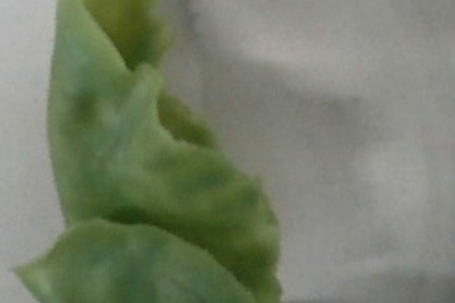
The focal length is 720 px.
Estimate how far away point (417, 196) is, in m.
0.140
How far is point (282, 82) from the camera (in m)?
0.135
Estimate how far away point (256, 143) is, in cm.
14.0
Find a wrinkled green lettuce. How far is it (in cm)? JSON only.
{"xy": [159, 268], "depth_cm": 12.0}
